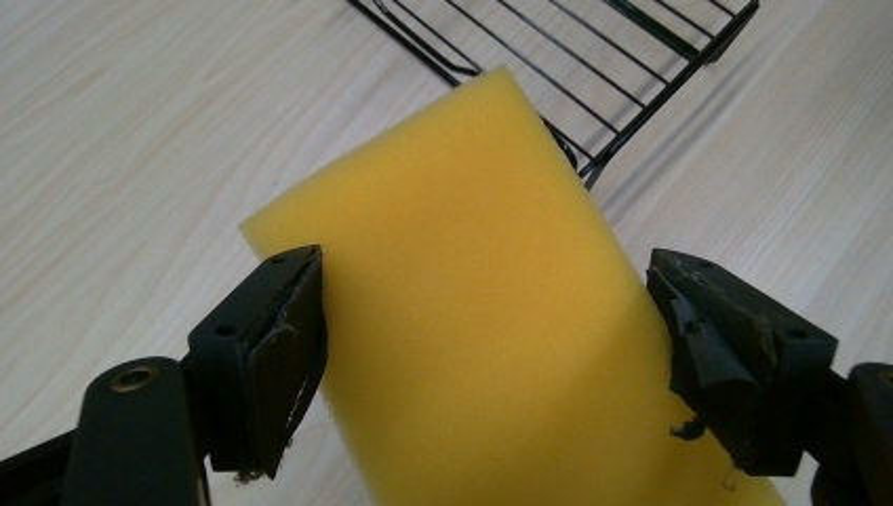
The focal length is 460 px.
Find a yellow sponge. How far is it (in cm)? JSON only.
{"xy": [504, 403], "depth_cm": 8.8}
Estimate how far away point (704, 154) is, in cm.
23.7
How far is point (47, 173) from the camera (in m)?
0.25
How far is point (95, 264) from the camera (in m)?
0.24
